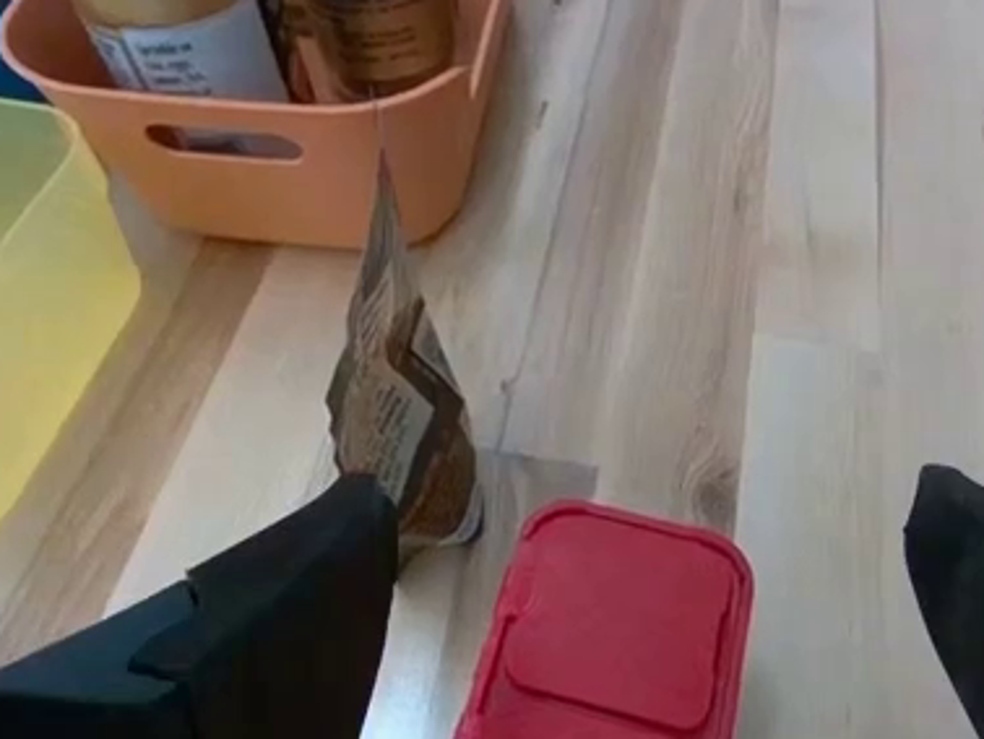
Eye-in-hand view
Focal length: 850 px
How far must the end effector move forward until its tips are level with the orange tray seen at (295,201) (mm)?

Roughly 187 mm ahead of the tips.

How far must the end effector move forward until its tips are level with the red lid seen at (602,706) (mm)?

Roughly 25 mm ahead of the tips.

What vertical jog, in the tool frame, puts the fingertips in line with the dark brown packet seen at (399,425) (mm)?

Shift 29 mm down.

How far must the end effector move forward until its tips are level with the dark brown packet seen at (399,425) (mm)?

Roughly 95 mm ahead of the tips.

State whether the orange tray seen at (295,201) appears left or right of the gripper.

Left, judging by the image.

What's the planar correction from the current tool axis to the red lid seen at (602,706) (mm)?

Go 5 mm left and 54 mm down.

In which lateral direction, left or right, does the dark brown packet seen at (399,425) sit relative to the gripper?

From what I can see, left.

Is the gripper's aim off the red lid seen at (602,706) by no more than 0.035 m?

No

